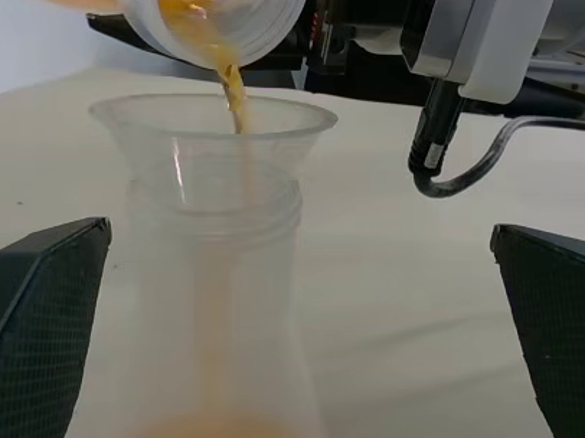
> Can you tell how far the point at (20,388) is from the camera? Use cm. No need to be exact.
approximately 6 cm
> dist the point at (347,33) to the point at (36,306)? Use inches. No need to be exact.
approximately 5 in
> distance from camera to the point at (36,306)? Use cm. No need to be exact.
approximately 7 cm
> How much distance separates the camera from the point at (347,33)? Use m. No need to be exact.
approximately 0.17 m
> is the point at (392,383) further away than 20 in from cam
no
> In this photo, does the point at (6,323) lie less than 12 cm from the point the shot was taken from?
yes
